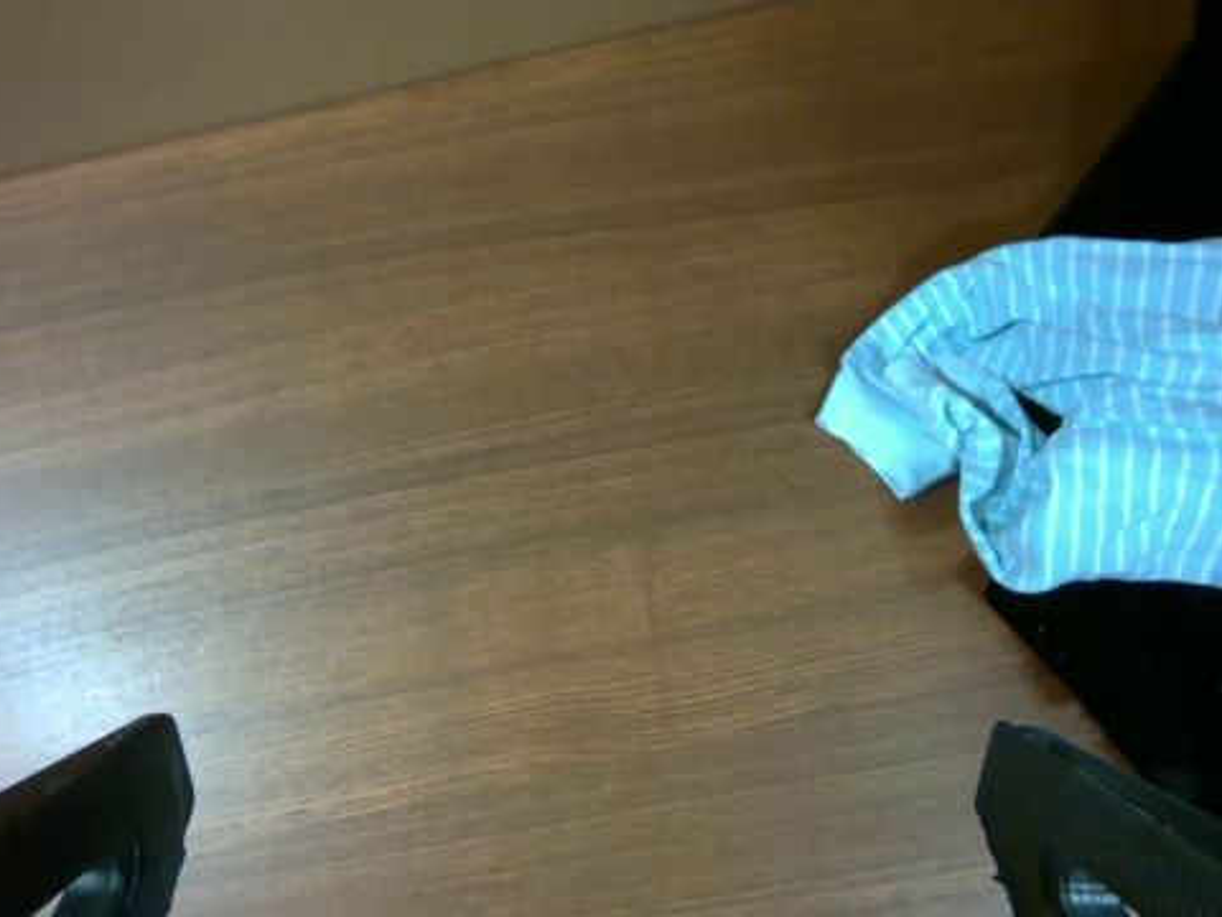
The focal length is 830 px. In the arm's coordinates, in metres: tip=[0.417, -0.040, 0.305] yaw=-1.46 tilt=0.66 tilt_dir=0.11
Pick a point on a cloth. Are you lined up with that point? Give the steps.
Cloth: pixel (1218, 357)
Going straight down, the gripper lands at: (605, 679)
Gap right in the picture ≈ 0.252 m
Gap up in the picture ≈ 0.132 m
Picture right, in the arm's axes = (cos(yaw), sin(yaw)) = (cos(-1.46), sin(-1.46)) = (0.111, -0.994)
Picture up, in the arm's axes = (-sin(yaw), cos(yaw)) = (0.994, 0.111)
Move = gap right × picture right + gap up × picture up = 0.252 × (0.111, -0.994) + 0.132 × (0.994, 0.111) = (0.159, -0.236) m
Goal = tip + move = (0.417, -0.040) + (0.159, -0.236) = (0.576, -0.276) m
Distance to move = √(0.159² + (-0.236)²) = 0.285 m
Lined up (within 0.02 m)? 0.285 ≥ 0.02, so no
